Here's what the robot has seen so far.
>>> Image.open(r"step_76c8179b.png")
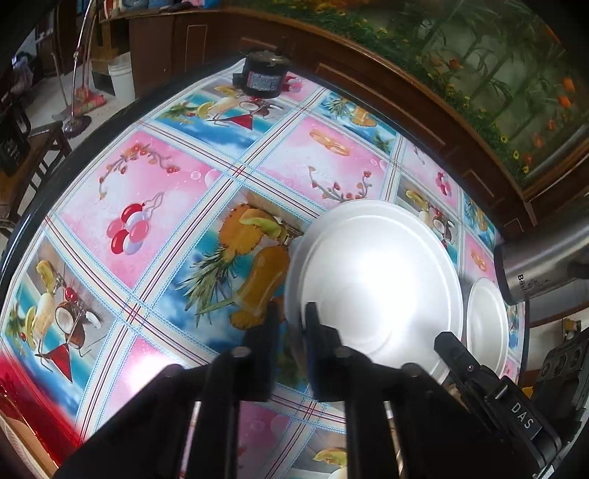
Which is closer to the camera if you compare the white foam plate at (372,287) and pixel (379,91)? The white foam plate at (372,287).
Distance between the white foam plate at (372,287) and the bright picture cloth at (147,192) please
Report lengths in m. About 0.203 m.
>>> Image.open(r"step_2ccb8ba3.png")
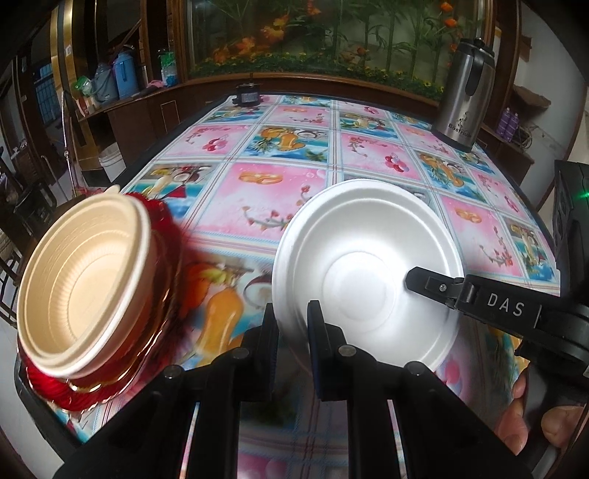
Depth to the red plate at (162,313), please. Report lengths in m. About 0.124 m.
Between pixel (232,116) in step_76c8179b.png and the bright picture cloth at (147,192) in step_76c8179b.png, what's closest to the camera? The bright picture cloth at (147,192) in step_76c8179b.png.
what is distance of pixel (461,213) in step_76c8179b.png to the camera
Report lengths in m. About 0.291 m.
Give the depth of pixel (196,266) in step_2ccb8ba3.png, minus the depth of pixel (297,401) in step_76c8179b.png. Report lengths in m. 0.045 m.
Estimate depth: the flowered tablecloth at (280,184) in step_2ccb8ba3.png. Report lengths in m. About 0.256 m.
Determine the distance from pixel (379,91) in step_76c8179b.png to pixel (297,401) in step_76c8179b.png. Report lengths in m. About 1.041 m.
